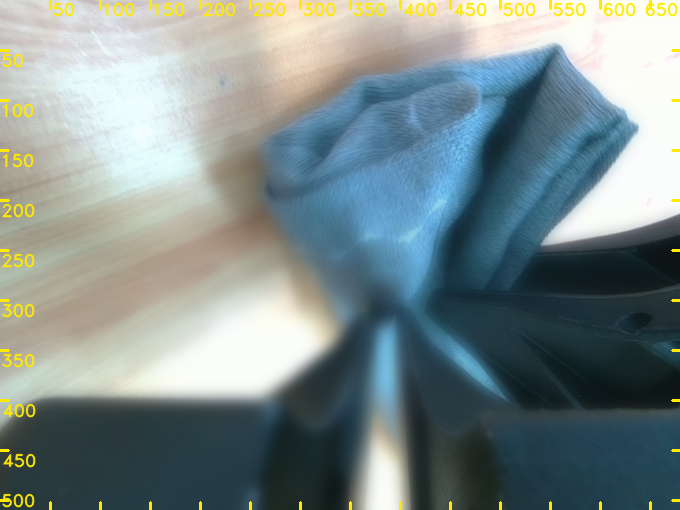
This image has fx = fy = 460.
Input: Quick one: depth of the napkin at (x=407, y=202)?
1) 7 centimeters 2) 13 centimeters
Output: 2
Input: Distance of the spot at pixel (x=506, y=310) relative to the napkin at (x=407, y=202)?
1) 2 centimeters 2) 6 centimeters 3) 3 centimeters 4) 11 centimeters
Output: 2
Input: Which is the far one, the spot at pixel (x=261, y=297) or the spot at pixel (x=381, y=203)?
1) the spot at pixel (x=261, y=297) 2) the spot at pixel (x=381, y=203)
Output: 1
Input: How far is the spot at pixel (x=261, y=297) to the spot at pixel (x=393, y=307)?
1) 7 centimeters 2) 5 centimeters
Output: 2
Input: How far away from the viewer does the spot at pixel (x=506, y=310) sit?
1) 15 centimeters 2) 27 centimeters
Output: 1
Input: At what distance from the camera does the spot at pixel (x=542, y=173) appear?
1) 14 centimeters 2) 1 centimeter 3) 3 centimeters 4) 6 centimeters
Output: 1
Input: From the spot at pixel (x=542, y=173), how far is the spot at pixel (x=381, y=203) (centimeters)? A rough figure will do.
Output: 5 centimeters
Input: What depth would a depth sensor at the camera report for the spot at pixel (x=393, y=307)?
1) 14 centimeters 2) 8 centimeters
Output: 1
